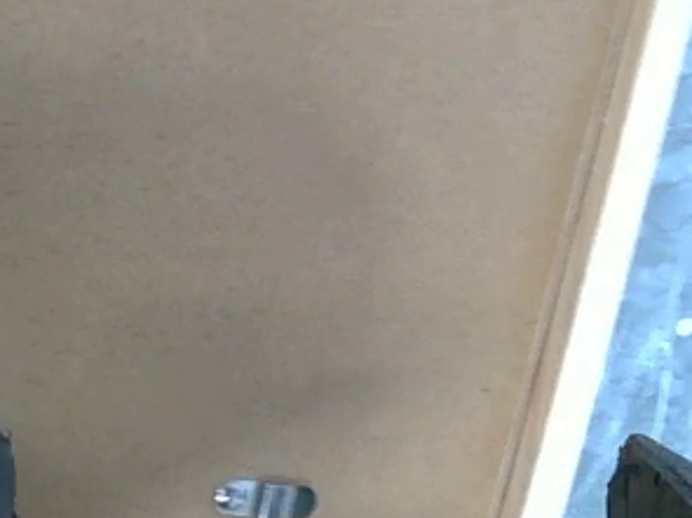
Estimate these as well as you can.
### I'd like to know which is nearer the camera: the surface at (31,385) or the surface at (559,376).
The surface at (31,385)

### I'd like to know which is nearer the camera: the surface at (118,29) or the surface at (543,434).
The surface at (118,29)

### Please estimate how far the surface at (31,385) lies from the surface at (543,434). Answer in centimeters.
Roughly 12.1 cm

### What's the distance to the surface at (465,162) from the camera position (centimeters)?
Roughly 22.0 cm

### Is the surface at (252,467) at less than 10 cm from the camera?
No

